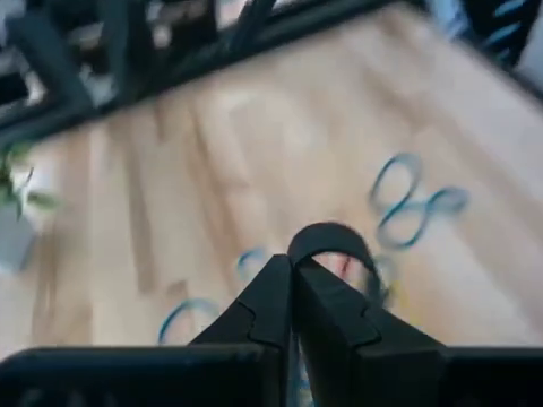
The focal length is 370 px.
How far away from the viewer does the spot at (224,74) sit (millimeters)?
about 470 millimeters
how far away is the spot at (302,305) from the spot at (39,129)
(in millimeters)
about 498 millimeters
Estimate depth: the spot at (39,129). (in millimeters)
about 460 millimeters
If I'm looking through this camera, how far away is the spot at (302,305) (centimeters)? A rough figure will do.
about 9 centimeters
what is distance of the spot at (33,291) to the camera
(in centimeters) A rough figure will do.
about 34 centimeters
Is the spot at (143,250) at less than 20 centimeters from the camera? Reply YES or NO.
NO
